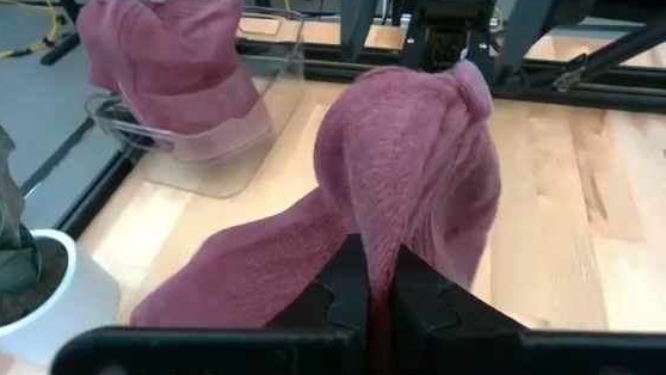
The depth of point [148, 55] is 40.0 centimetres.
Point [145, 61] appears at a camera distance of 40.2 centimetres.
The camera sees point [532, 69] at a depth of 53.2 centimetres.
